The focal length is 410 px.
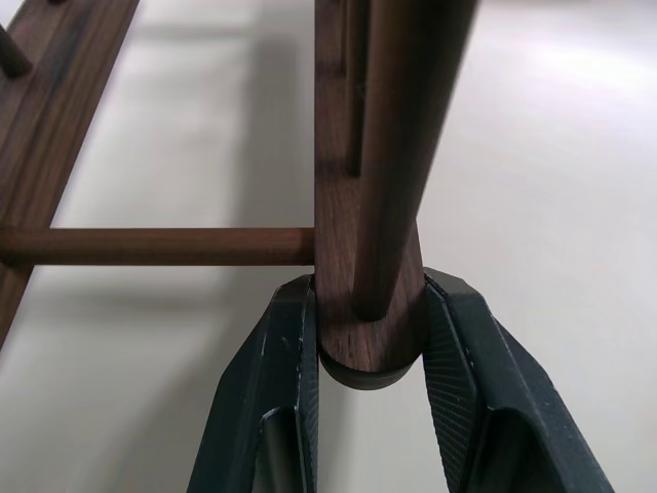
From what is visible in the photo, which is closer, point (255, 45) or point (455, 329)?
point (455, 329)

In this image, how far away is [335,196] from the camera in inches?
3.88

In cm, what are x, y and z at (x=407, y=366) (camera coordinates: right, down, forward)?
(1.5, 2.3, 7.9)

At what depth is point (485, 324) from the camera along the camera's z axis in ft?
0.230

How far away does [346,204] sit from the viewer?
0.316ft

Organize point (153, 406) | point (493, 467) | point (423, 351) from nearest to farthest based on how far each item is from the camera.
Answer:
point (493, 467)
point (423, 351)
point (153, 406)

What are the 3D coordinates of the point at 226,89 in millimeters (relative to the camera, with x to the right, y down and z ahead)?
(-52, -78, 198)

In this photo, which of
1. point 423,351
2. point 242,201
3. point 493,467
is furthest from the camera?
point 242,201

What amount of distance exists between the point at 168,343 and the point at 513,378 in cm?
10.4

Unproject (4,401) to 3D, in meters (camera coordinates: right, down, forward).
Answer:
(-0.098, 0.046, 0.120)

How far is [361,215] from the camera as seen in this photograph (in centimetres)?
6.3

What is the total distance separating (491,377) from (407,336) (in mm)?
21

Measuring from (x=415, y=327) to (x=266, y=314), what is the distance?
0.097ft

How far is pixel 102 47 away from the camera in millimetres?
172

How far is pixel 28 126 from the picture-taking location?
131mm

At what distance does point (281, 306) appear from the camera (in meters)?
0.078

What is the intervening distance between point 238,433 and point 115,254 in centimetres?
6.8

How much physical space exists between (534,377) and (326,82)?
3.72 inches

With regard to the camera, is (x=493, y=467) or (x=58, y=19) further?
(x=58, y=19)

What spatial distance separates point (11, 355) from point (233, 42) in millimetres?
176

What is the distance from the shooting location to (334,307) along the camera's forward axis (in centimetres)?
8.4

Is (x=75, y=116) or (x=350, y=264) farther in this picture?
(x=75, y=116)

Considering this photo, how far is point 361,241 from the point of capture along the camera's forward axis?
2.63 inches
